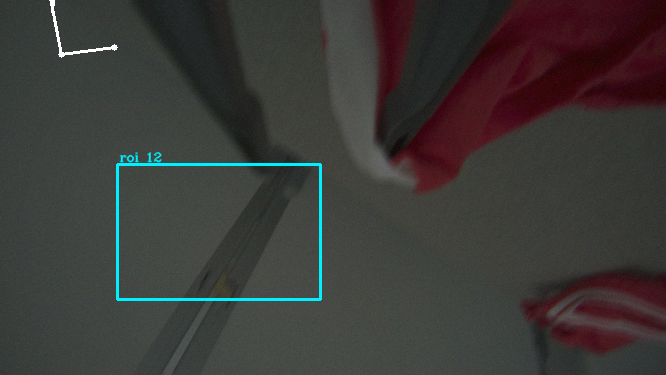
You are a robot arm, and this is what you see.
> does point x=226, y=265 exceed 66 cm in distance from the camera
No
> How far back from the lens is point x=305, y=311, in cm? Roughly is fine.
Close to 49 cm.
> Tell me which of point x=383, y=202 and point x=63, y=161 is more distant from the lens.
Point x=63, y=161 is the more distant one.
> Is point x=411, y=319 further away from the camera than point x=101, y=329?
Yes
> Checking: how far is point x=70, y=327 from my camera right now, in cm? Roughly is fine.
Its depth is about 32 cm.
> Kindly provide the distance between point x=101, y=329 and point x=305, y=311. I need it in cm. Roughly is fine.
approx 31 cm
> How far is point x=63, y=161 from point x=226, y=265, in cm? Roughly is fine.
Estimated: 31 cm.
